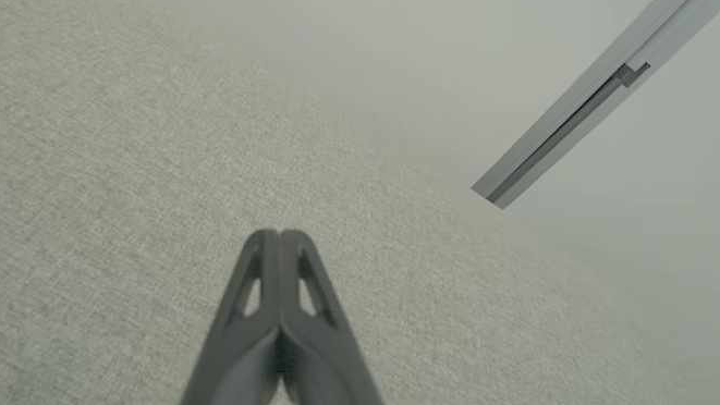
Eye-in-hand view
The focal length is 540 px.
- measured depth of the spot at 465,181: 0.793 m
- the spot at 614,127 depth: 0.742 m
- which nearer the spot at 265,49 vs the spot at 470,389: the spot at 470,389
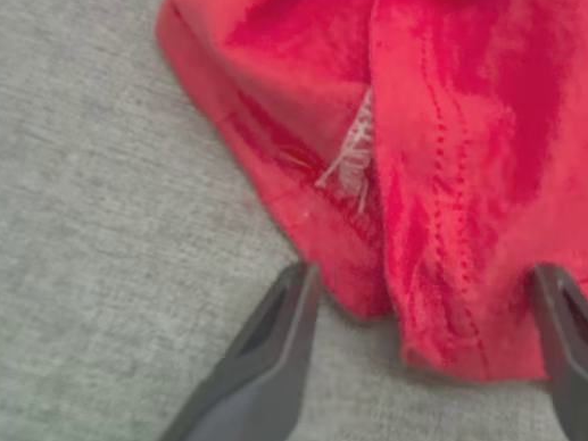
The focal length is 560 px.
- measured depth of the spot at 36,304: 0.105 m
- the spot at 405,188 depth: 0.104 m
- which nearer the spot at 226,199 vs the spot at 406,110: the spot at 406,110
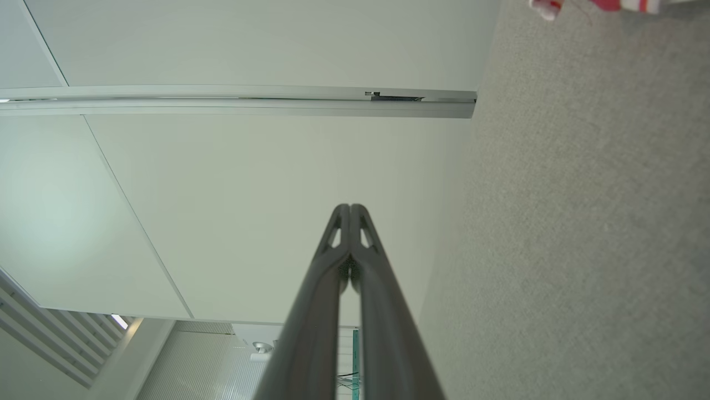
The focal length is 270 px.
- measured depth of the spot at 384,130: 0.691 m
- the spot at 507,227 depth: 0.254 m
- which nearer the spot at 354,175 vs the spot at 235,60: the spot at 235,60
